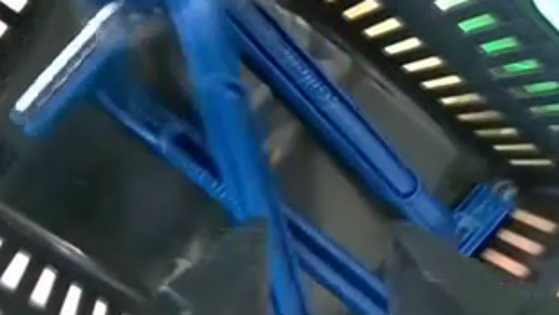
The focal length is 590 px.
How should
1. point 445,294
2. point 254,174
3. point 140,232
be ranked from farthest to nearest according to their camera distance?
point 140,232 > point 254,174 > point 445,294

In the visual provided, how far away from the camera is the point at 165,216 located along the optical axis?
142 mm

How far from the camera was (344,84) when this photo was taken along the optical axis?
150mm

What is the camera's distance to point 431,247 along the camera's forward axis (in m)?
0.091

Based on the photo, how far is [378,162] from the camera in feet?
0.433

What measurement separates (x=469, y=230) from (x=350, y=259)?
36 mm

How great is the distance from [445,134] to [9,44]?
11.1 centimetres

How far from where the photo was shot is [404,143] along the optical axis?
6.21 inches

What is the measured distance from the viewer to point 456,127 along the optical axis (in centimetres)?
15.7

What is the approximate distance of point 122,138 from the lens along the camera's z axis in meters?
0.137

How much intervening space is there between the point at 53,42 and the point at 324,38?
6.4cm

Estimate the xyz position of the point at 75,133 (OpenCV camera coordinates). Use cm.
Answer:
(-4.7, -0.6, 13.4)

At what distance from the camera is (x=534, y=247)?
0.154m

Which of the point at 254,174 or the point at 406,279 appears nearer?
the point at 406,279

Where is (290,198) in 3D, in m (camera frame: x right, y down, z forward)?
(0.003, 0.010, 0.151)

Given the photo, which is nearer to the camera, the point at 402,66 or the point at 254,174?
the point at 254,174

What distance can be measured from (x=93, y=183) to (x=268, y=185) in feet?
0.143
